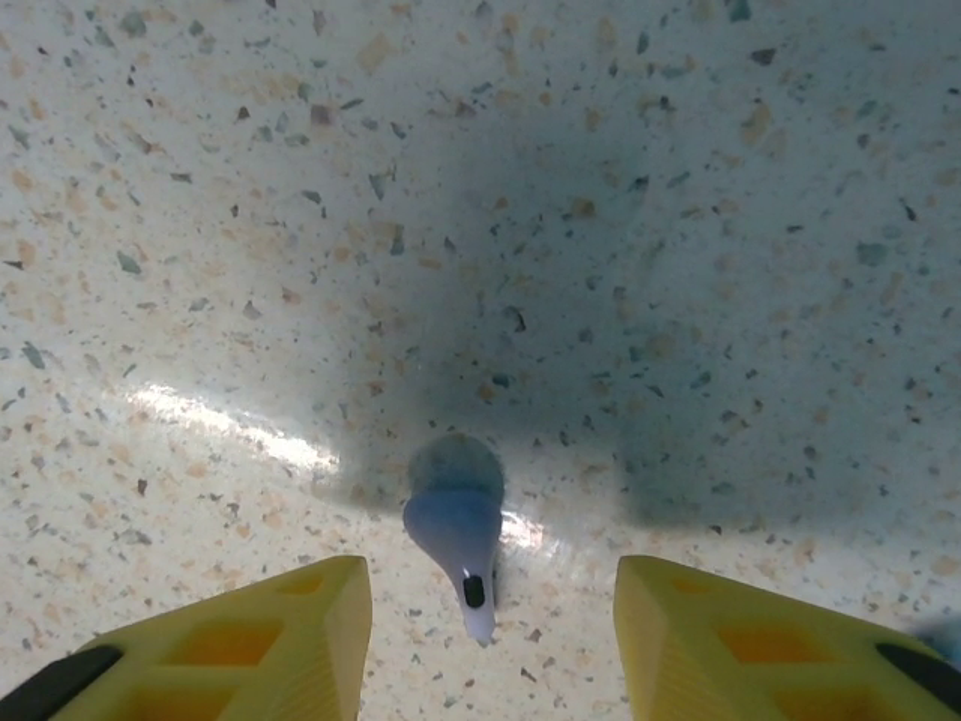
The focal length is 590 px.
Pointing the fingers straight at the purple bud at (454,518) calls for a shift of 0.6 cm to the left and 0.9 cm up.
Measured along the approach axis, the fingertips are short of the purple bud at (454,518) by 0.5 cm.
